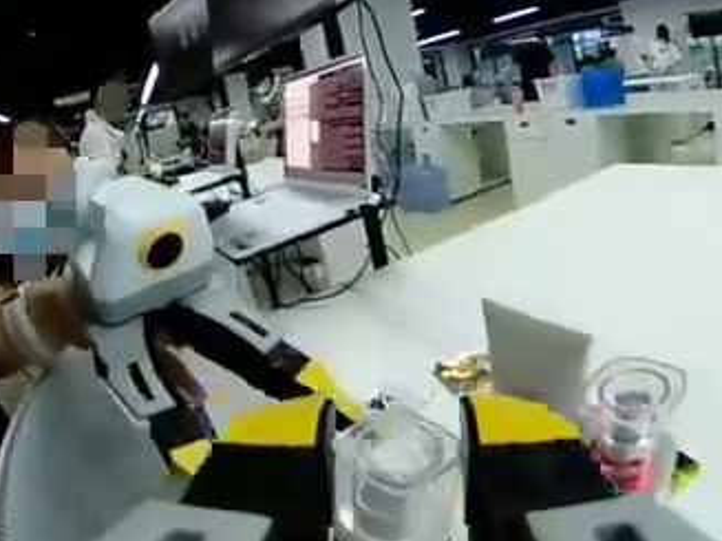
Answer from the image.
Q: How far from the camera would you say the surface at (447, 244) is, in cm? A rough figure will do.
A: The surface at (447, 244) sits 85 centimetres from the camera.
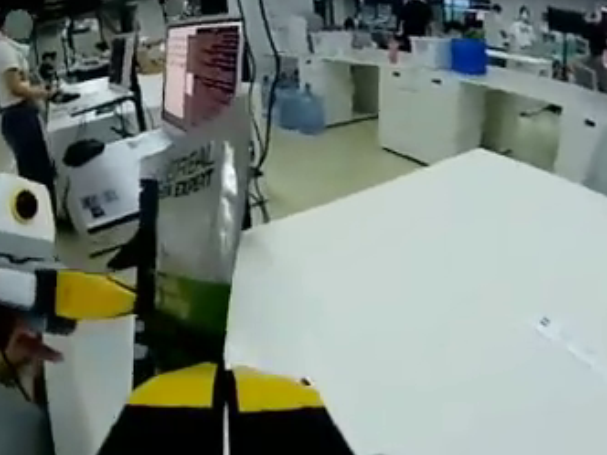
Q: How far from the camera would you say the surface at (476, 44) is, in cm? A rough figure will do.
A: The surface at (476, 44) sits 240 centimetres from the camera.
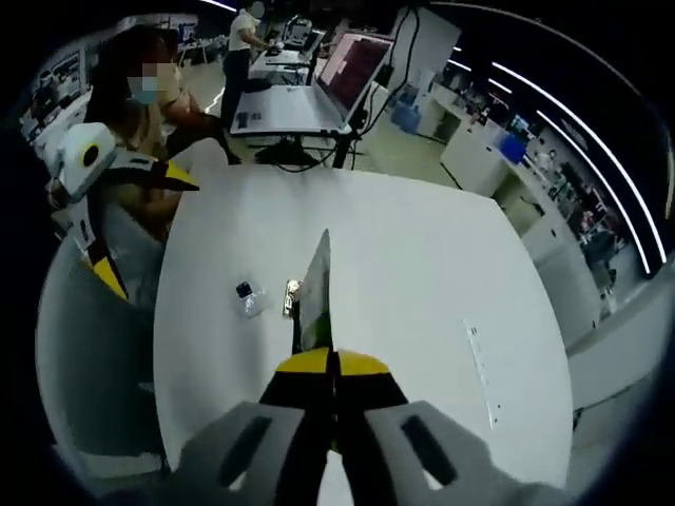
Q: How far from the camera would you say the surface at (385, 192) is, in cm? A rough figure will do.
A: The surface at (385, 192) sits 57 centimetres from the camera.
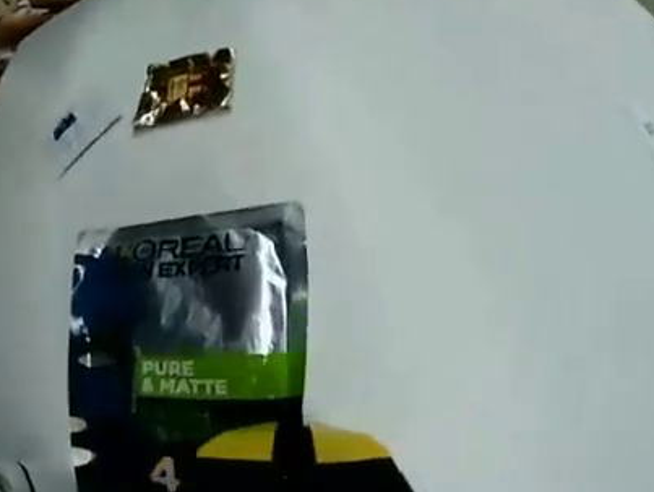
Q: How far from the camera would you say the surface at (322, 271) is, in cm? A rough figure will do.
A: The surface at (322, 271) sits 14 centimetres from the camera.
